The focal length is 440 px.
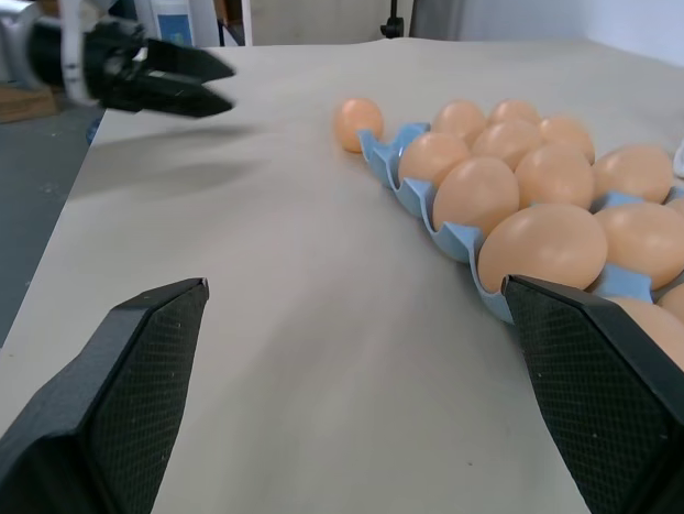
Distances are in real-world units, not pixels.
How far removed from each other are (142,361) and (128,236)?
0.655 feet

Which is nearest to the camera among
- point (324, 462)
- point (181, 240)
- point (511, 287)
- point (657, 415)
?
point (657, 415)

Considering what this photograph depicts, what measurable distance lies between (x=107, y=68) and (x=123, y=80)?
0.041 feet

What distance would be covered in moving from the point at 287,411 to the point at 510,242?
4.45 inches

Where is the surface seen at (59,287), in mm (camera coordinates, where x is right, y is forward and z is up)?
(-137, 207, -15)

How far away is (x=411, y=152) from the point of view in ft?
0.824

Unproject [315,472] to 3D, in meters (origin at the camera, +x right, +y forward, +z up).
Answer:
(-0.009, 0.141, -0.070)

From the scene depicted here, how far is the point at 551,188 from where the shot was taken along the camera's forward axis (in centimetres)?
22.6

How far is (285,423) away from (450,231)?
0.381 ft

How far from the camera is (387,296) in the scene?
211 millimetres

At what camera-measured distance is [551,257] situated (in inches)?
6.93

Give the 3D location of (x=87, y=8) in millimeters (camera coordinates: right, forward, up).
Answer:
(-163, 273, 160)

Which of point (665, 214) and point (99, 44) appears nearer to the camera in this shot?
point (665, 214)

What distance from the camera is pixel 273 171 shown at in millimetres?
316

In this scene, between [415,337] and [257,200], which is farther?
[257,200]

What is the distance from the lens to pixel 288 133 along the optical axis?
1.231 ft

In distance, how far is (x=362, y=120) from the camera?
1.080 feet

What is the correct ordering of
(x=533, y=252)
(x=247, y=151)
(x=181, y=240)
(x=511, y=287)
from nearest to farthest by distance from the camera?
(x=511, y=287)
(x=533, y=252)
(x=181, y=240)
(x=247, y=151)

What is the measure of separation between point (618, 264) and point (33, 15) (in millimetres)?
373

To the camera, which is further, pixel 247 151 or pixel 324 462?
pixel 247 151

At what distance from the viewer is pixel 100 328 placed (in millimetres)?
70

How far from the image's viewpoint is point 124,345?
6.6 cm

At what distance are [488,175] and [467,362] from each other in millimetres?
94
